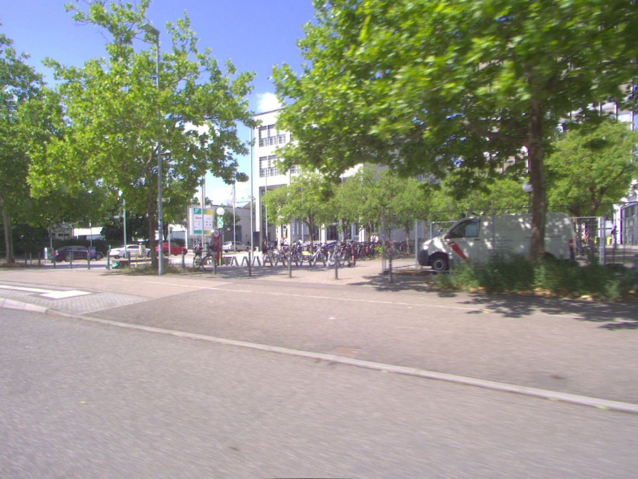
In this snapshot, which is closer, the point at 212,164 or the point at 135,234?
the point at 212,164

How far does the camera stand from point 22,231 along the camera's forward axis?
4348 centimetres

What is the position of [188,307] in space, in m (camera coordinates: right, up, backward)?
(-2.65, -1.32, -7.84)

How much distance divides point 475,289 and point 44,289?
36.1 ft

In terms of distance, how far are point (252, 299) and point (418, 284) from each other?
447cm

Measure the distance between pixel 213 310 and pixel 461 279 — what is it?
5.83 metres

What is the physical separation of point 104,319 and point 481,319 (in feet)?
21.7

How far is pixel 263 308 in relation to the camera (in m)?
7.65

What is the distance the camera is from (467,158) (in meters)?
13.8

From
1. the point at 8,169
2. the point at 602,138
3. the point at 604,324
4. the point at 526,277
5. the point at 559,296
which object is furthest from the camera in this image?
the point at 8,169

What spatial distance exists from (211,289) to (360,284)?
3999 mm

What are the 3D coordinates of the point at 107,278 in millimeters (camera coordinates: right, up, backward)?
(-7057, -1227, -12777)

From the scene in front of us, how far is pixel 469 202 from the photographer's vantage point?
88.5 feet

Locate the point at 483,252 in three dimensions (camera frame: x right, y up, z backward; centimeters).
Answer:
(529, -42, -1278)

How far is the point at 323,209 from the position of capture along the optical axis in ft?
92.0

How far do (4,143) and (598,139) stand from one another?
2536cm

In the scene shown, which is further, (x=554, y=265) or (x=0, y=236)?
(x=0, y=236)

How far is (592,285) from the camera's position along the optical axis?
8.31 meters

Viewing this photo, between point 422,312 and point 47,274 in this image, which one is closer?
point 422,312

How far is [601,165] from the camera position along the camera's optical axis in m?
16.9

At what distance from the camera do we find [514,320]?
20.7ft

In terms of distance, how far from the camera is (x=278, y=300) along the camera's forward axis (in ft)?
27.6

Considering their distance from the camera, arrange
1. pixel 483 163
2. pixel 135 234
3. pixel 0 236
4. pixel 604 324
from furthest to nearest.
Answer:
pixel 135 234 > pixel 0 236 > pixel 483 163 > pixel 604 324
